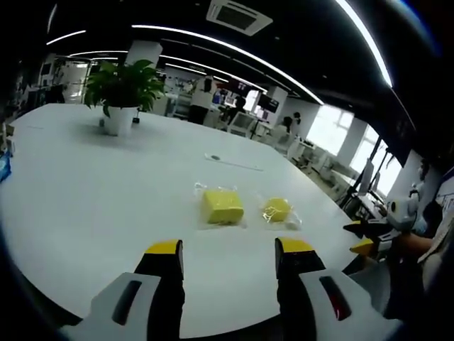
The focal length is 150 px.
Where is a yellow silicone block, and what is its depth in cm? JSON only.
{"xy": [221, 205], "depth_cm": 33.4}
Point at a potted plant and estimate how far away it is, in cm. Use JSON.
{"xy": [125, 88], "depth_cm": 39.5}
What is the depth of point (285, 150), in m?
3.266
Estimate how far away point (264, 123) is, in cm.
355.7
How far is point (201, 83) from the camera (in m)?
2.518
